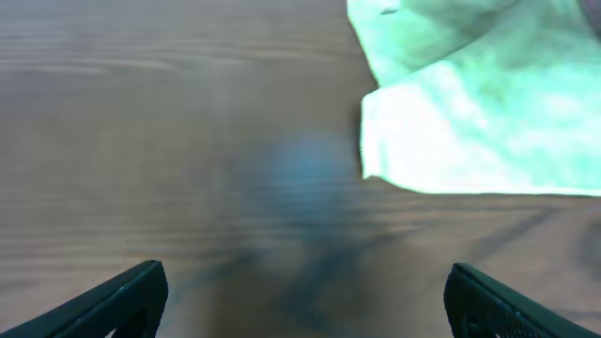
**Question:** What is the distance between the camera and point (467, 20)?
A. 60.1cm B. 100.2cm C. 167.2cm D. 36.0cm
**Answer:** D.

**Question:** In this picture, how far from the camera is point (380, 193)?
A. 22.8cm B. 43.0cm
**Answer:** A.

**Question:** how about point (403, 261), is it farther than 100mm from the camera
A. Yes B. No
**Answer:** A.

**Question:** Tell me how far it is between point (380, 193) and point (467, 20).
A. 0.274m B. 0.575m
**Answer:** A.

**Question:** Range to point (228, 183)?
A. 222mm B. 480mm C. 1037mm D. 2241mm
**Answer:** A.

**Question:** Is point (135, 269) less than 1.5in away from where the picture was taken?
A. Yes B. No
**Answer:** B.

